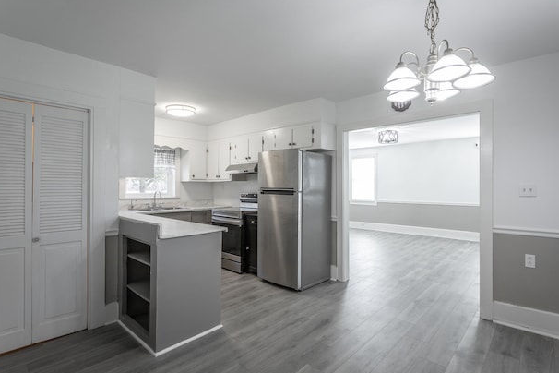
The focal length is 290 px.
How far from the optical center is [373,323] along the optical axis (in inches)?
110

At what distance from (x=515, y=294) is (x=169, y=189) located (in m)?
5.21

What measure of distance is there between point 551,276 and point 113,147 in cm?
429

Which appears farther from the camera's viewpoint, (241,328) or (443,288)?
(443,288)

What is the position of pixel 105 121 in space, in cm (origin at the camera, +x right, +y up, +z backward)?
(-168, 63, -283)

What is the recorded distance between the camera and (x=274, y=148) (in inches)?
173

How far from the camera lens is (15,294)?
2392mm

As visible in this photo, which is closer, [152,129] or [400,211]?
[152,129]

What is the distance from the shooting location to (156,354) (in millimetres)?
2271

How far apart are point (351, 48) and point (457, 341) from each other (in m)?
2.67

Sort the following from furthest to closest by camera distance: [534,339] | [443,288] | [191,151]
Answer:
[191,151]
[443,288]
[534,339]

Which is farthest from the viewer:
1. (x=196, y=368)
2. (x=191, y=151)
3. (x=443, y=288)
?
(x=191, y=151)

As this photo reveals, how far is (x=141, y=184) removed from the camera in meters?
5.12

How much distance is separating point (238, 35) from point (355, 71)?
131 cm

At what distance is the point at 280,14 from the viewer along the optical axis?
2026mm

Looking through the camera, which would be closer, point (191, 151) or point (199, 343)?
point (199, 343)

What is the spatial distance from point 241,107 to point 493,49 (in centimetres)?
309

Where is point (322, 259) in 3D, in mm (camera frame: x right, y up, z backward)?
(593, -1010, -4001)

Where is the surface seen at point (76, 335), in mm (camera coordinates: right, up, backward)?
(-1809, -1326, -2616)

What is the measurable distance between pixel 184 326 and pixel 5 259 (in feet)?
4.96

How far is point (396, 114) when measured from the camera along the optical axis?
11.4ft

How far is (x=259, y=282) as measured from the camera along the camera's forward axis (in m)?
4.00

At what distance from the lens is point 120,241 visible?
2912 millimetres
